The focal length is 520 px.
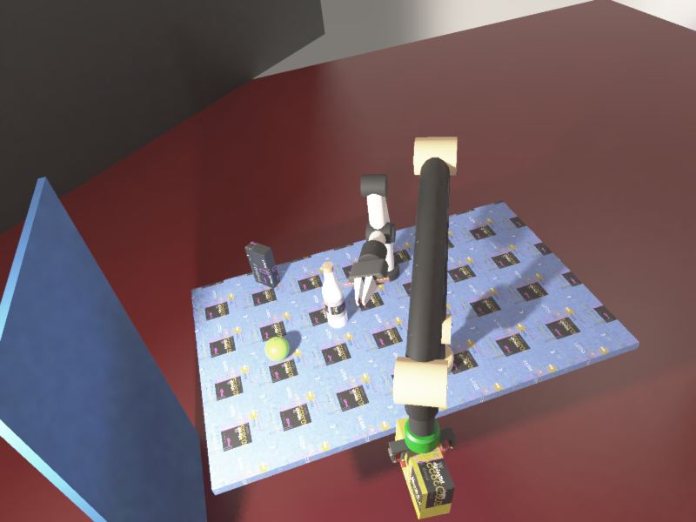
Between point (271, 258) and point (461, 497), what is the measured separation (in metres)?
1.183

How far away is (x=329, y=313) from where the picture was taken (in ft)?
5.033

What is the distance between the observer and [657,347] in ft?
7.789

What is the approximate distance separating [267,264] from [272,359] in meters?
0.328

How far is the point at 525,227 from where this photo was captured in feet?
5.946

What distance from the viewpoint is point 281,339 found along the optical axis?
1.479 m

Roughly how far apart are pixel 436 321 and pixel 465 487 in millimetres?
1383

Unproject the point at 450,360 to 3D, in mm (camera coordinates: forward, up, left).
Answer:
(1390, -268, -275)

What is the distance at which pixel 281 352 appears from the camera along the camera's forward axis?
146.1cm

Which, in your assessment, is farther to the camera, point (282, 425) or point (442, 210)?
point (282, 425)

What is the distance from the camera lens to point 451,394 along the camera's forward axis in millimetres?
1352

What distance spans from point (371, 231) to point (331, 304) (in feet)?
0.835

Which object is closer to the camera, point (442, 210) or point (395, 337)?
point (442, 210)

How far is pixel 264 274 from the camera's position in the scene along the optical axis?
66.99 inches

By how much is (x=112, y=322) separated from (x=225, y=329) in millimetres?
347

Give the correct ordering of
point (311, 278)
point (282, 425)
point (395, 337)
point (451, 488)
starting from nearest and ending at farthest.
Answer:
point (451, 488), point (282, 425), point (395, 337), point (311, 278)

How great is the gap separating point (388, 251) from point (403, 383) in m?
0.809

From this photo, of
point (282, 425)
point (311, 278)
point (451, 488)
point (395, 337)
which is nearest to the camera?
point (451, 488)

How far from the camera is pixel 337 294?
147.9 cm

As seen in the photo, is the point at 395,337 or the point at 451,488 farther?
the point at 395,337

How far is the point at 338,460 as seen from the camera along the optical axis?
2144 mm

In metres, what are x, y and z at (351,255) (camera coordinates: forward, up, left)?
(1.808, 0.020, -0.011)

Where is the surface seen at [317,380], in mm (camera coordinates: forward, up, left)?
(1433, -332, 86)
